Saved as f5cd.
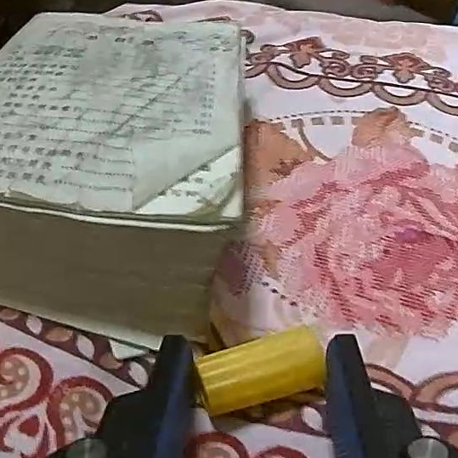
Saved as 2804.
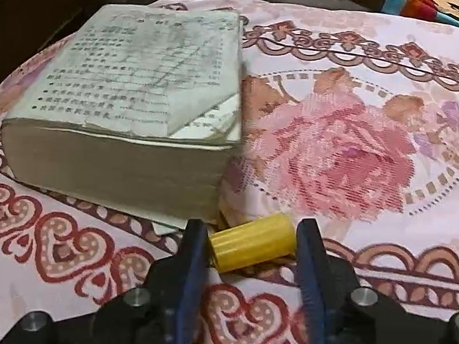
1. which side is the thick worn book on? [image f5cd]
Left
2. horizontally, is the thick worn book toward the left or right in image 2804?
Left
